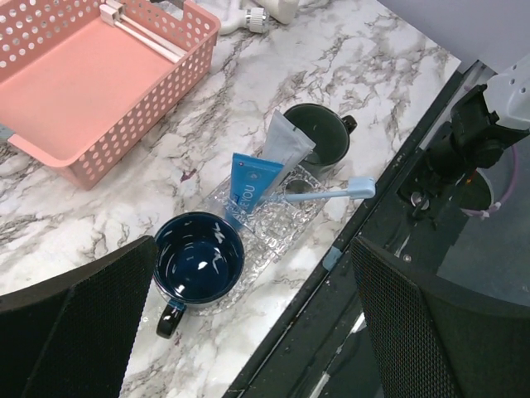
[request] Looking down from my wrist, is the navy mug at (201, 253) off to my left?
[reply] Yes
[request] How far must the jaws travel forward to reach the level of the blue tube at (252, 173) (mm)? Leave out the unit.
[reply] 132
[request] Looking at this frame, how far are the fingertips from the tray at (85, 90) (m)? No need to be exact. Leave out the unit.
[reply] 0.43
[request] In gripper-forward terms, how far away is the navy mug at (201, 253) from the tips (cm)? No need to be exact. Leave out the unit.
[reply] 12
